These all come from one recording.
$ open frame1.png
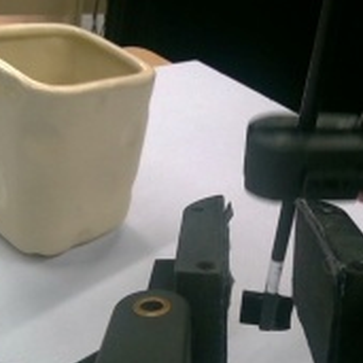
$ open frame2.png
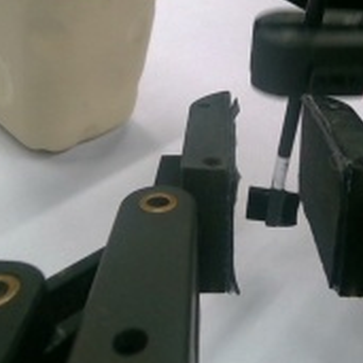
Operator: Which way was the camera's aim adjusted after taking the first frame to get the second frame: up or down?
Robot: down
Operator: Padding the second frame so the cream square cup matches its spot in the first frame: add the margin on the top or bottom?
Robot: top
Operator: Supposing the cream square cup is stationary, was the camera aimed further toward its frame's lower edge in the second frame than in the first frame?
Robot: yes
